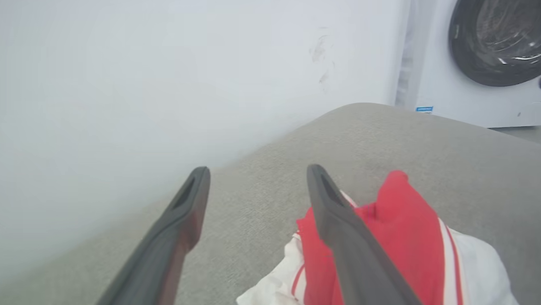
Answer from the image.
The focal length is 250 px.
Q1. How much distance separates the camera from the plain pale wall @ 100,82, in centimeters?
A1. It's 42.4 centimetres away.

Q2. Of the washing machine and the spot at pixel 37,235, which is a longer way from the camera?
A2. The washing machine is the farther one.

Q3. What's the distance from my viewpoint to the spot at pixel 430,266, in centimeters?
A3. It's 18.9 centimetres away.

